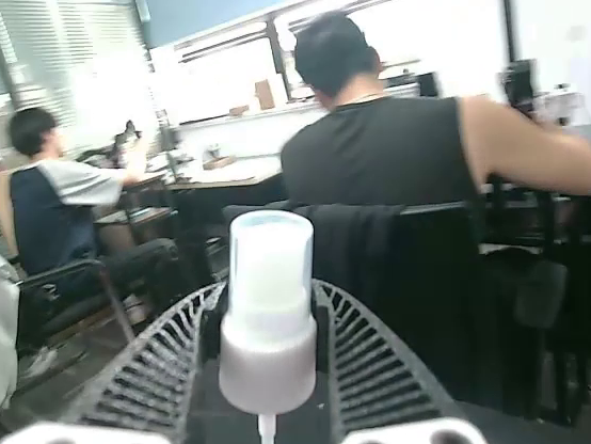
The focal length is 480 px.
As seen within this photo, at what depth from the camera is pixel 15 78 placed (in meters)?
2.65

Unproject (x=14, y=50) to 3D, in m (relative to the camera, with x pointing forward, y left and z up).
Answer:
(2.631, 1.549, 0.944)

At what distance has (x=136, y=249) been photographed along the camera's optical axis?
2.18 m

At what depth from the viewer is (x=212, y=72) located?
2.88m

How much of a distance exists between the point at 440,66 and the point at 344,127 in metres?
1.26

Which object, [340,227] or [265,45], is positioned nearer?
[340,227]

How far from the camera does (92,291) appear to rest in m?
2.03

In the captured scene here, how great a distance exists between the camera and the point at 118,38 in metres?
3.00

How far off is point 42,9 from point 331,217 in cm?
272.6

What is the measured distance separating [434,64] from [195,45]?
61.68 inches

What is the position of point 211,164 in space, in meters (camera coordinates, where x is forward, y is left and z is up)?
(2.631, 0.458, 0.312)

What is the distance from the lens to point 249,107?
2.77 m

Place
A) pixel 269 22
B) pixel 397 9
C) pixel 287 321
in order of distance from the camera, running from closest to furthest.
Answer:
pixel 287 321 < pixel 397 9 < pixel 269 22

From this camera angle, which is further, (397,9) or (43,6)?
(43,6)

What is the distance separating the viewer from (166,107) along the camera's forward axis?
10.564ft

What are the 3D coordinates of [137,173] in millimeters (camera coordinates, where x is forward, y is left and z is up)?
(2215, 728, 223)

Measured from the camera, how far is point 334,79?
0.93m

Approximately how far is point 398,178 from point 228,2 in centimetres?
223.0

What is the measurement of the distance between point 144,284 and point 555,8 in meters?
1.93

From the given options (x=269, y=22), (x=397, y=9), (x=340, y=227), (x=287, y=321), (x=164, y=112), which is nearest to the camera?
(x=287, y=321)

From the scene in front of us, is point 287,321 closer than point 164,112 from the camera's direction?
Yes

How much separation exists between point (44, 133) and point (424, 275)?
5.672 ft

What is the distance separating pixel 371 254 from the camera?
2.411 feet
